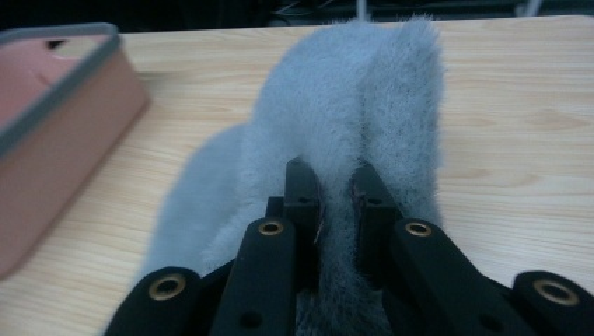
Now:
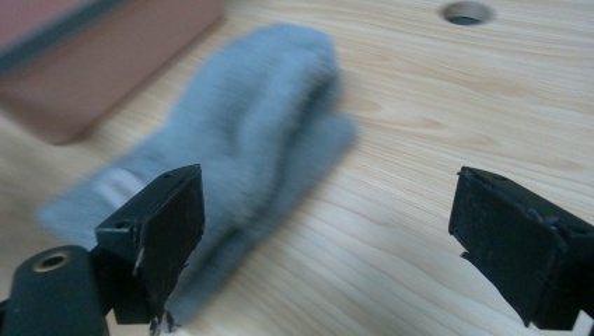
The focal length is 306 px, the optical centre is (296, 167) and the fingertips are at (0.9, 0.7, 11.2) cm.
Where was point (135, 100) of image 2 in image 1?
[73, 207]
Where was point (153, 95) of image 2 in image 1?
[93, 198]
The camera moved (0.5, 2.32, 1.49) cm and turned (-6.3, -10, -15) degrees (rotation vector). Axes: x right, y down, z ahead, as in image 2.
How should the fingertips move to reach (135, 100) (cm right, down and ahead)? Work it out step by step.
In image 1: (73, 207)
Lens distortion: small
Without the rotation = (73, 207) rotated by (6.3, 10, 15) degrees = (147, 125)
Parallax in y = 125 − 100 = 25 px
Pixels from centre = 125 − 167 = -42 px
Depth = (focal length × move down − pixels from centre × move ahead) / parallax = (306 × 2.32 − (-42) × 1.49) / 25 = (709.92 − (-62.58)) / 25 = 772.5 / 25 = 30.9 cm
Right of the camera ≈ -16.4 cm
Down from the camera ≈ -6.9 cm
From the fingertips = (right, down, depth) − fingertips = (-16.4, -6.9, 30.9) − (0.9, 0.7, 11.2) = (-17.3, -7.6, 19.7) cm
Would closing now pinch that exact spot? no
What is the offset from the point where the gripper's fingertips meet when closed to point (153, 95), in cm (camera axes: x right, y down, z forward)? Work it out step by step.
In image 1: (93, 198)
Lens distortion: small
Without the rotation = (93, 198) rotated by (6.3, 10, 15) degrees = (165, 121)
Parallax in y = 121 − 95 = 26 px
Pixels from centre = 121 − 167 = -46 px
Depth = (focal length × move down − pixels from centre × move ahead) / parallax = (306 × 2.32 − (-46) × 1.49) / 26 = (709.92 − (-68.54)) / 26 = 778.46 / 26 = 29.9 cm
Right of the camera = (x − centre x) × depth / focal length = (153 − 296) × 29.9 / 306 = -14.0 cm
Down from the camera = (y − centre y) × depth / focal length = (95 − 167) × 29.9 / 306 = -7.0 cm
From the fingertips = (right, down, depth) − fingertips = (-14.0, -7.0, 29.9) − (0.9, 0.7, 11.2) = (-14.9, -7.7, 18.7) cm
Would closing now pinch that exact spot? no
